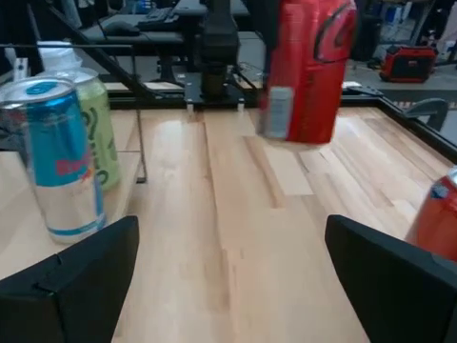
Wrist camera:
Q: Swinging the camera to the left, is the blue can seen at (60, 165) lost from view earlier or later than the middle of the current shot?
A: later
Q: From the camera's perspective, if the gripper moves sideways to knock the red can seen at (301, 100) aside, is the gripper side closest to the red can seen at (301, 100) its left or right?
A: right
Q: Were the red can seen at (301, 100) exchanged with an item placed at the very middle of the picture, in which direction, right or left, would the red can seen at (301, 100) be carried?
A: left
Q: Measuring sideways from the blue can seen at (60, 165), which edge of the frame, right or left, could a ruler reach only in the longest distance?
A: right
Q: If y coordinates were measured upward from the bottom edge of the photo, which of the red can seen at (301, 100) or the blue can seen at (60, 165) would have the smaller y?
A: the blue can
